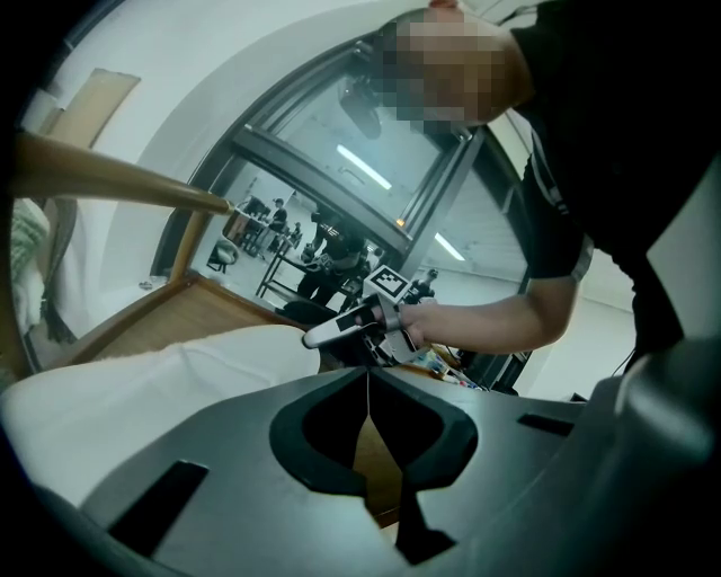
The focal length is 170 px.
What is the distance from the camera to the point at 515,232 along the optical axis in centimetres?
138.8

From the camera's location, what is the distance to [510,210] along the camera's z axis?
1.291m

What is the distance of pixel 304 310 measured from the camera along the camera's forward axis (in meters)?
0.921

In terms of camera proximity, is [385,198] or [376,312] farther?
[385,198]

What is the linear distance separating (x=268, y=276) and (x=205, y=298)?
1076 mm

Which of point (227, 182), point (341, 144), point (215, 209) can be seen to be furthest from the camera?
point (341, 144)

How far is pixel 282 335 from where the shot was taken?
21.3cm

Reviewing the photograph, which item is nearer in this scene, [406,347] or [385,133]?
[406,347]

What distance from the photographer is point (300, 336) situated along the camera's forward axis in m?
0.229

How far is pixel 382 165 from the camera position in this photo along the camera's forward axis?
781 millimetres

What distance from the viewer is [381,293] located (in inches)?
10.23

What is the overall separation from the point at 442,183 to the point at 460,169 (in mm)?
151

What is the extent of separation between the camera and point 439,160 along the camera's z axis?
0.813 metres

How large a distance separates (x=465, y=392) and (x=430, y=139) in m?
1.278

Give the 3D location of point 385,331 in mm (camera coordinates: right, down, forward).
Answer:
(33, 64, 246)

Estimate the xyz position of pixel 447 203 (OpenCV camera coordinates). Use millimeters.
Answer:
(421, -429, 745)

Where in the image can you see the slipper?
(136,383)

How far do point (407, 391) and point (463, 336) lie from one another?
0.222 m
